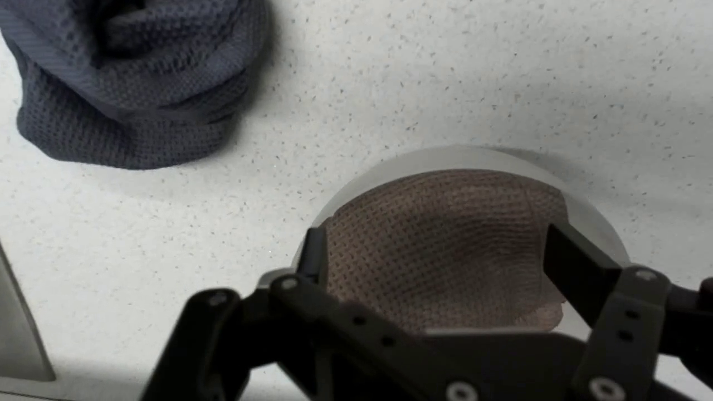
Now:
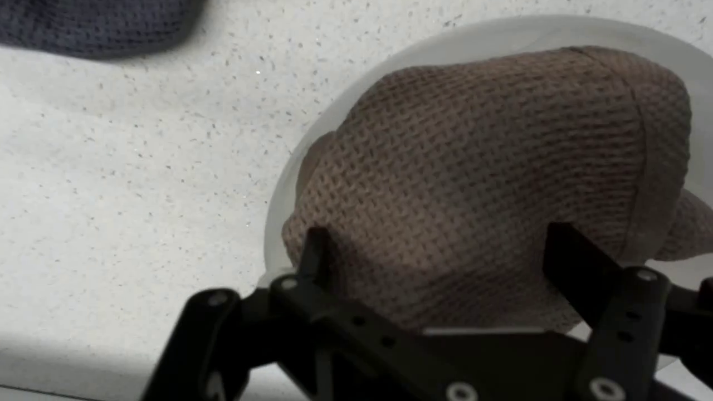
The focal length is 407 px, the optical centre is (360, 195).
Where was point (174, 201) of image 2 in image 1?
[217, 257]
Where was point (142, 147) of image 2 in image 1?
[193, 220]
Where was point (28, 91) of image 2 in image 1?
[111, 186]
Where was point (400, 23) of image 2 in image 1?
[375, 129]
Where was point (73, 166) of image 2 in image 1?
[143, 235]
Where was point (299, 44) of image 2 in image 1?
[304, 147]
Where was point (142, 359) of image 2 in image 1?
hidden
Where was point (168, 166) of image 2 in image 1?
[212, 232]
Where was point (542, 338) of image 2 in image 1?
on the gripper
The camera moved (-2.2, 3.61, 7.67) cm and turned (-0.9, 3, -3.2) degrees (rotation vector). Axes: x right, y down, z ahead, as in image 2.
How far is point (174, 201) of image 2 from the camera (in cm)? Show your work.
In image 1: (217, 257)
Lens distortion: small
Corrected for the turn = (217, 257) rotated by (0.9, -3, 3.2) degrees = (190, 243)
Disparity in y = 243 - 201 = 42 px
Pixels from centre = 243 - 195 = 48 px
Depth = (focal length × move down - pixels from centre × move ahead) / disparity = (407 × 3.61 - 48 × 7.67) / 42 = (1469.27 - 368.16) / 42 = 1101.11 / 42 = 26.2 cm
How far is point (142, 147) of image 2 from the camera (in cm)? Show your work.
In image 1: (193, 220)
Lens distortion: small
Corrected for the turn = (193, 220) rotated by (0.9, -3, 3.2) degrees = (167, 204)
Disparity in y = 204 - 147 = 57 px
Pixels from centre = 204 - 195 = 9 px
Depth = (focal length × move down - pixels from centre × move ahead) / disparity = (407 × 3.61 - 9 × 7.67) / 57 = (1469.27 - 69.03) / 57 = 1400.24 / 57 = 24.6 cm
